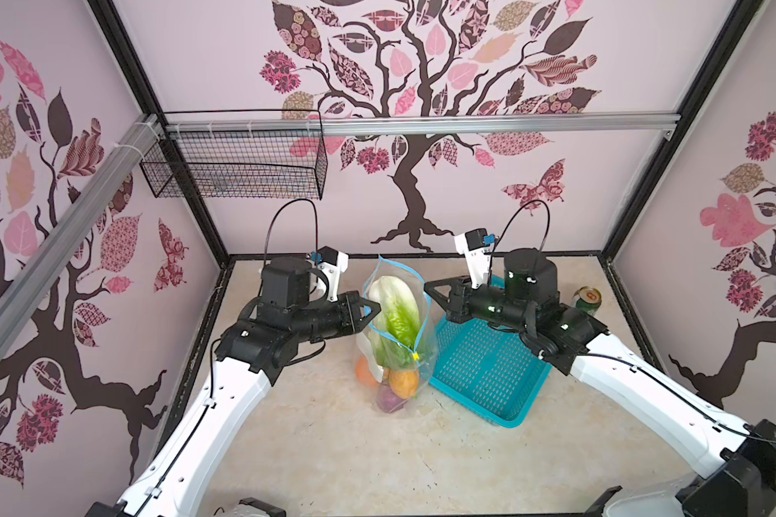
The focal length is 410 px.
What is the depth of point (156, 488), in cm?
40.4
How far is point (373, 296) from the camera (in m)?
0.770
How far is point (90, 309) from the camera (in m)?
0.752
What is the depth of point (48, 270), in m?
0.617
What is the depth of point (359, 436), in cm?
89.4
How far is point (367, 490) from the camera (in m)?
0.828
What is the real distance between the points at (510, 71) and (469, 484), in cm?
87.3
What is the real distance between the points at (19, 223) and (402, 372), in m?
0.672
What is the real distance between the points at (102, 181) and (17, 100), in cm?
16.4
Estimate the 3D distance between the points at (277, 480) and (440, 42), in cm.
95.6
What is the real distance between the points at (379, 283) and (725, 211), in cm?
72.4
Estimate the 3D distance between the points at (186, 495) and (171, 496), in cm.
1.5
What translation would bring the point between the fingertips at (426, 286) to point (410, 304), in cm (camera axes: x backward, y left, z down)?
-4.5, 2.6, 3.3
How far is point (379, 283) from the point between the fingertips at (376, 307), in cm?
6.7
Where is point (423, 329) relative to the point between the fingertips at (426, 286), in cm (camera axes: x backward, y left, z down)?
2.6, 0.6, 7.3
